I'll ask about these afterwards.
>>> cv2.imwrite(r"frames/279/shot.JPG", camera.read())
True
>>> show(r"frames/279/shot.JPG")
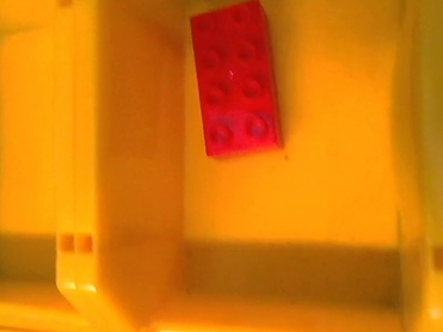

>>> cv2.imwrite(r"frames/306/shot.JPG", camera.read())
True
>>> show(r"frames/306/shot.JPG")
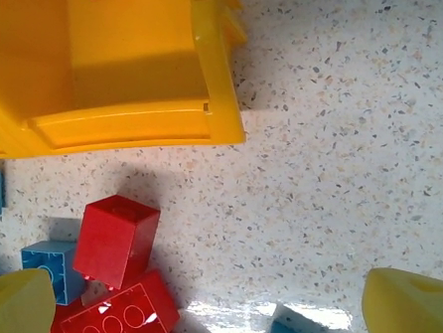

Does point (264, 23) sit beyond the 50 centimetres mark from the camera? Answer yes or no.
No.
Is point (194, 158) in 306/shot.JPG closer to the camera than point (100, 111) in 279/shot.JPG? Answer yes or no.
No.
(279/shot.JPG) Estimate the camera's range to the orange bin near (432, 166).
Around 13.0 centimetres.
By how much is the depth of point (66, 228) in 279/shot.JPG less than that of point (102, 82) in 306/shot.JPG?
6.5 centimetres.
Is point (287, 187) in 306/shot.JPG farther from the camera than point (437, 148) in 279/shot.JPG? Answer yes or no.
Yes.
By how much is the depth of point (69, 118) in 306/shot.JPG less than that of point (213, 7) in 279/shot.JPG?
4.1 centimetres.
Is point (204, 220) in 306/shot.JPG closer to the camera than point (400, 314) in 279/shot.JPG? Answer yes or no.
No.
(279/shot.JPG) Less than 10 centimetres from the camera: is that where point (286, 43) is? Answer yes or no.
No.
